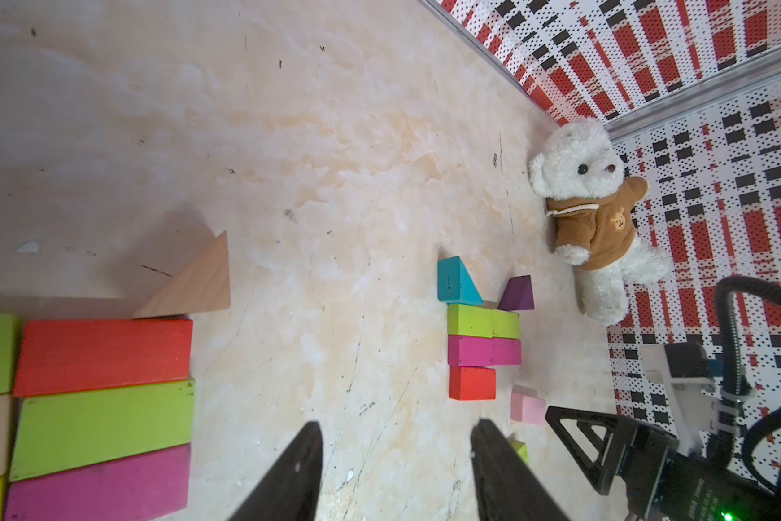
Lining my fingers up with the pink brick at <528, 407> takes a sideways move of one hundred fifty-nine millimetres right.
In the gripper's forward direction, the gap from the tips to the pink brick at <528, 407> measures one hundred ninety-three millimetres.
